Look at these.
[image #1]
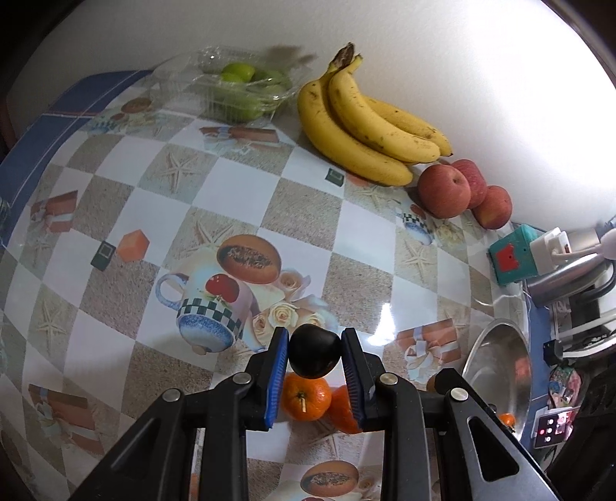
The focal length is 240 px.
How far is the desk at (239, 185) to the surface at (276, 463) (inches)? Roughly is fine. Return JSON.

{"answer_in": 9}

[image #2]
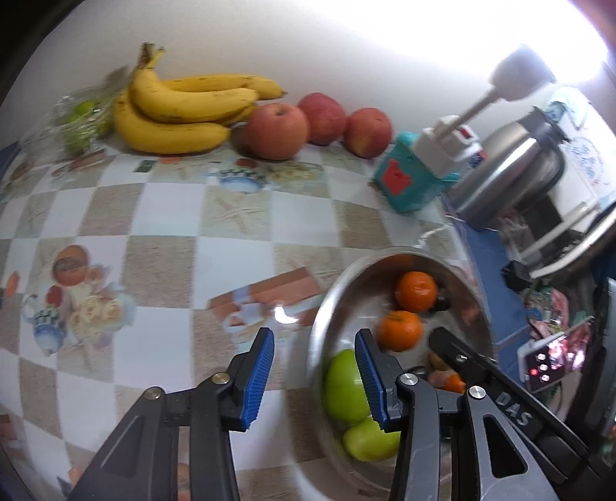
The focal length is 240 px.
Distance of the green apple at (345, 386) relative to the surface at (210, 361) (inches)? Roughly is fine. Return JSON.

{"answer_in": 4}

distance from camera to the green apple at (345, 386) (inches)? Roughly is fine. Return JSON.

{"answer_in": 6}

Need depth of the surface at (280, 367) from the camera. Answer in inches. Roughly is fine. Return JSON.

{"answer_in": 6}

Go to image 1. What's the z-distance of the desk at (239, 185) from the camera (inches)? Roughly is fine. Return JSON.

{"answer_in": 8}

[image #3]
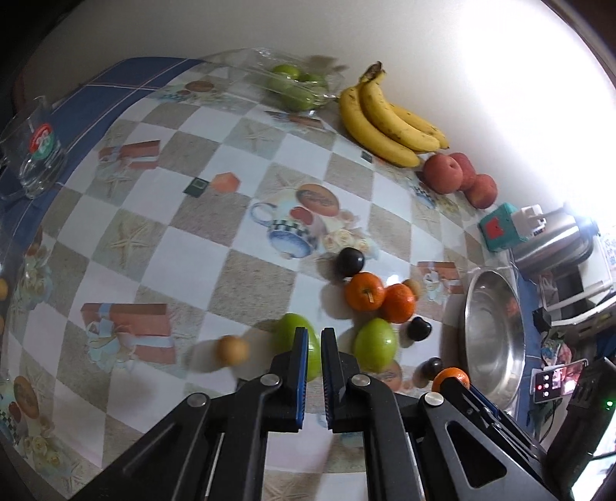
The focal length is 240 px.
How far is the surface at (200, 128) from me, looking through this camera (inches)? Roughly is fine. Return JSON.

{"answer_in": 9}

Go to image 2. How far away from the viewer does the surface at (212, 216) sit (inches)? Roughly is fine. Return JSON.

{"answer_in": 8}

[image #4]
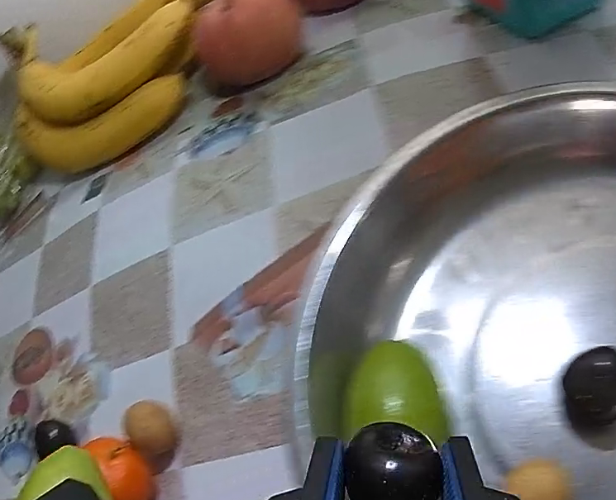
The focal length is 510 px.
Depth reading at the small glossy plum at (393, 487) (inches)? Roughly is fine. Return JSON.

{"answer_in": 4}

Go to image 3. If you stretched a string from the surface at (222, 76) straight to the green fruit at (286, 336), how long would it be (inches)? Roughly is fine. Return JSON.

{"answer_in": 17}

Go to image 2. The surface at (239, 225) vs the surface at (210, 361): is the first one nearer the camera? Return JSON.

{"answer": false}

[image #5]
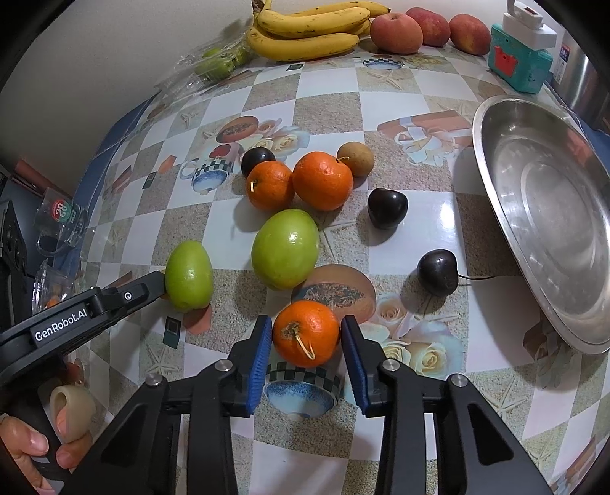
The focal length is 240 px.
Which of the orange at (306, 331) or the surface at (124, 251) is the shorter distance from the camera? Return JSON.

{"answer": "orange at (306, 331)"}

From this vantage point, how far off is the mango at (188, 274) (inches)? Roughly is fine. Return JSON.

{"answer_in": 6}

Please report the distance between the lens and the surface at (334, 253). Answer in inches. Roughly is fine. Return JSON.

{"answer_in": 6}

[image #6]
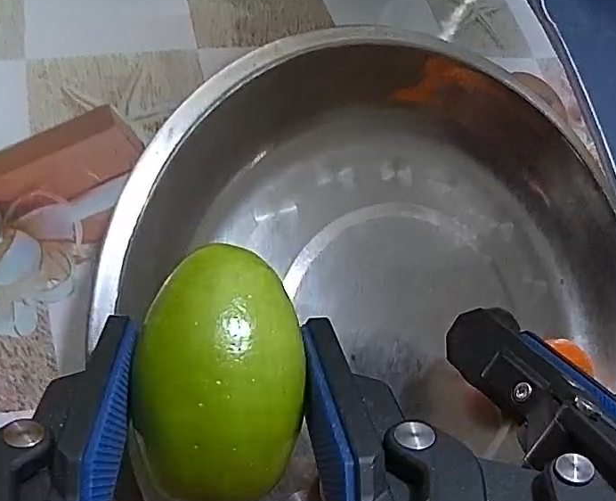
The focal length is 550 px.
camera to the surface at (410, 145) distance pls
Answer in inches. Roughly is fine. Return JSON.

{"answer_in": 9}

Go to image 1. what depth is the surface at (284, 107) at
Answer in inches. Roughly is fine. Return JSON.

{"answer_in": 9}

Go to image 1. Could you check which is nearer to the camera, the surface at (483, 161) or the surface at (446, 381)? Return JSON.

{"answer": "surface at (446, 381)"}

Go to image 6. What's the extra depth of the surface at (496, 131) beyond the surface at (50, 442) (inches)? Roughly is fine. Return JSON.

{"answer_in": 6}

